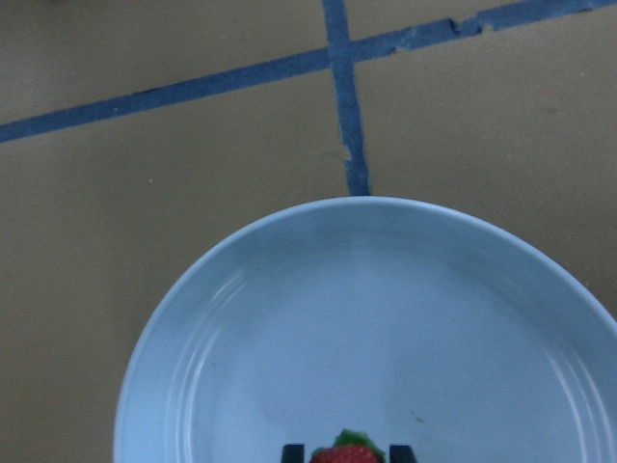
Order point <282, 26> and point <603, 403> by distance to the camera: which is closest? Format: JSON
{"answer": "point <603, 403>"}

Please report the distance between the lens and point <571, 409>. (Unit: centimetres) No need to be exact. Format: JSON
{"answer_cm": 16}

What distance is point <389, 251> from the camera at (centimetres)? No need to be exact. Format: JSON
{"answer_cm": 18}

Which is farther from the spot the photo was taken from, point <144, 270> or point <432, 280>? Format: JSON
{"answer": "point <144, 270>"}

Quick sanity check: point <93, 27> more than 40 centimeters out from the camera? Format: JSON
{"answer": false}

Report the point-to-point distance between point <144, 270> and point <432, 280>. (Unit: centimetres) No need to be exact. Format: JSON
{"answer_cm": 13}

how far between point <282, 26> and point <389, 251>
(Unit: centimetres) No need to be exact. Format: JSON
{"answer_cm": 11}

